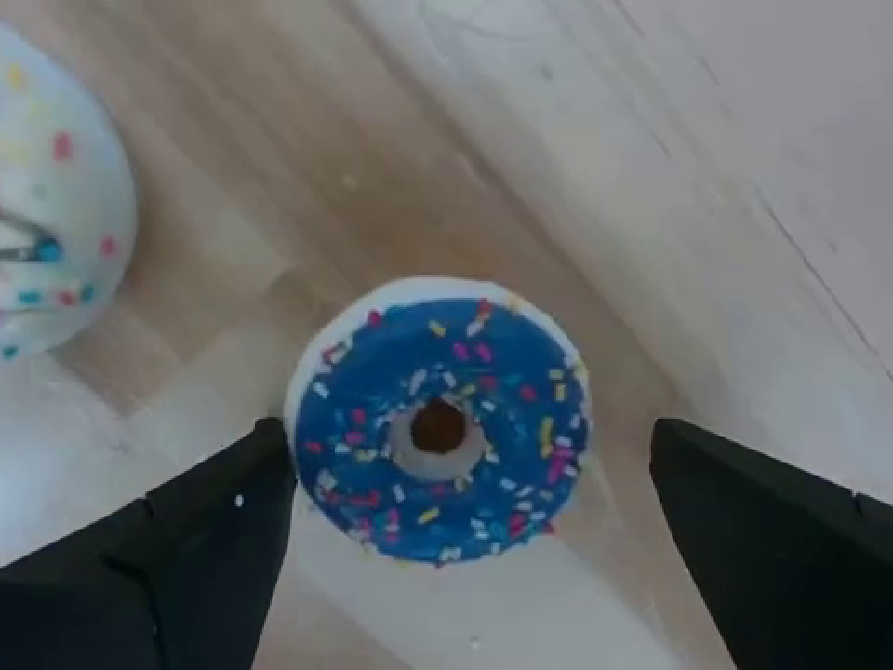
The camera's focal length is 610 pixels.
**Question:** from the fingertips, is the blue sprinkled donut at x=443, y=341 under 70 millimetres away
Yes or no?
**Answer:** Yes.

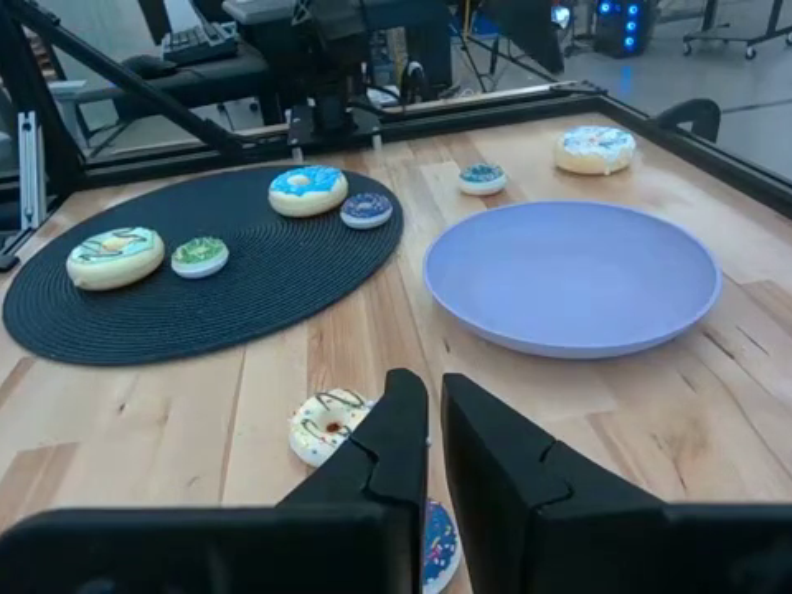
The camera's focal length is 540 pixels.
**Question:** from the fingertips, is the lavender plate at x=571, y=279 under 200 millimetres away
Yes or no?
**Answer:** No.

